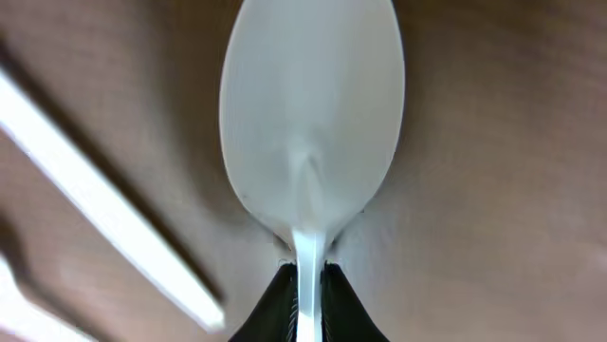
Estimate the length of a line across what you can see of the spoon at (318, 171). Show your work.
Real size ≈ 4.3 cm
Opposite edges: (227, 171), (387, 171)
Size in pixels = 387 − 227 = 160 px
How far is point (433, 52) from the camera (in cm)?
7.1
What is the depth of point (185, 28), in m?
0.067
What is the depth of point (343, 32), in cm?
6.4
